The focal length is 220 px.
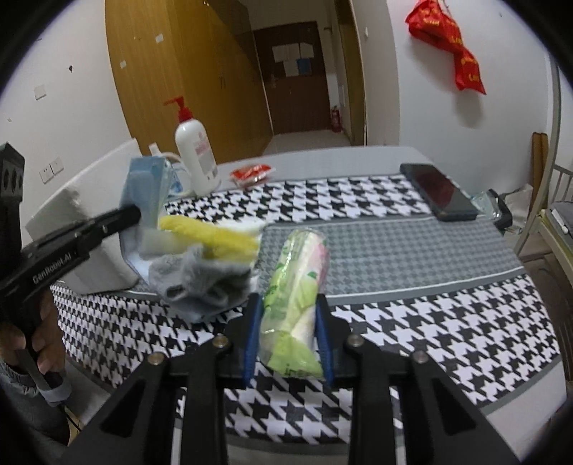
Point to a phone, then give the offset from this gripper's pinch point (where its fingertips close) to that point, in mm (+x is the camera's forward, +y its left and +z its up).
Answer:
(439, 191), offset (135, -226, 114)

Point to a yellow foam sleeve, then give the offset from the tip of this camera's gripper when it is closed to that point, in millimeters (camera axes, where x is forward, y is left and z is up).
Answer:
(211, 233), offset (47, 64, 45)

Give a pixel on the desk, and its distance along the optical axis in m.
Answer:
(412,250), 0.210 m

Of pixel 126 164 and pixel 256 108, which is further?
pixel 256 108

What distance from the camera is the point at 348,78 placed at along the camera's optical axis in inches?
76.90

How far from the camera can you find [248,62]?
86.99 inches

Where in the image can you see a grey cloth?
(201, 283)

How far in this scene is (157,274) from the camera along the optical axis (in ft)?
0.512

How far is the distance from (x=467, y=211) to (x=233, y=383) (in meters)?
0.324

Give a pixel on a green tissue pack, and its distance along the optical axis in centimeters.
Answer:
(297, 286), 10.6 centimeters

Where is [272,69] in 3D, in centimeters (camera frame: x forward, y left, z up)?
(275.6, 23.5, 284.0)

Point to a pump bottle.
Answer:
[196,161]

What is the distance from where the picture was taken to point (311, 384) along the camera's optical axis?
134 millimetres

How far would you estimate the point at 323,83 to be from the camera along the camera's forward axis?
285.0 cm

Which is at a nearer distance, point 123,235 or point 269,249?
point 123,235

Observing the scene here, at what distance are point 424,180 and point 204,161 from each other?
0.382 meters

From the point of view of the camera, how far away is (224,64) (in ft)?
5.039

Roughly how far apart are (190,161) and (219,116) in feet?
5.202

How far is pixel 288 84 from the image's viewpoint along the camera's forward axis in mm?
2933

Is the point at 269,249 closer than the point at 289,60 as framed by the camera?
Yes

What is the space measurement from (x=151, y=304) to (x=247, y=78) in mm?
3002

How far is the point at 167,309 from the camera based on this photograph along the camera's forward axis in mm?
206

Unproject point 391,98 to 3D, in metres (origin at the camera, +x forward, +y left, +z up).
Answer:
(1.001, -0.632, 0.880)
